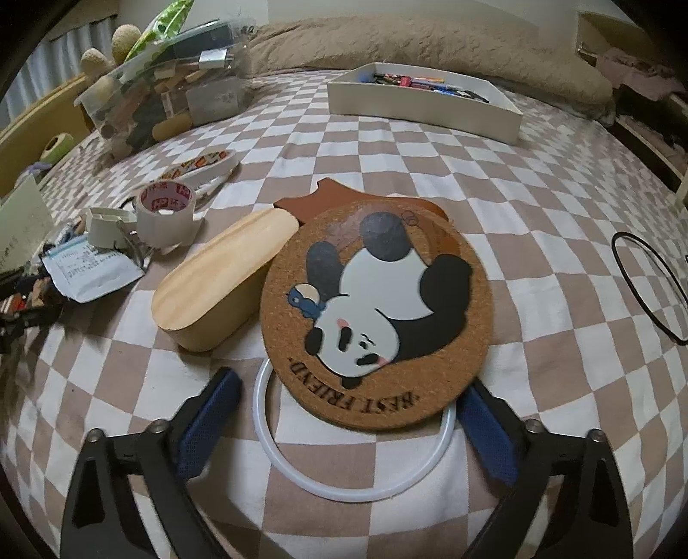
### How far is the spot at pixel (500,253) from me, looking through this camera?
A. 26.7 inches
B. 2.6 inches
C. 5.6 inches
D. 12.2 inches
C

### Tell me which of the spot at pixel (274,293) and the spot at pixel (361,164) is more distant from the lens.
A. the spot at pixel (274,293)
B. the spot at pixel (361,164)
B

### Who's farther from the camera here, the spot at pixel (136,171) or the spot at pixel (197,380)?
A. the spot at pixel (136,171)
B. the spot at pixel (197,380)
A

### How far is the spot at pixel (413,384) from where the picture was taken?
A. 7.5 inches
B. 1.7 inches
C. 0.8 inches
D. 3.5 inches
D

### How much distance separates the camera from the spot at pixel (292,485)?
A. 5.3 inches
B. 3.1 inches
B

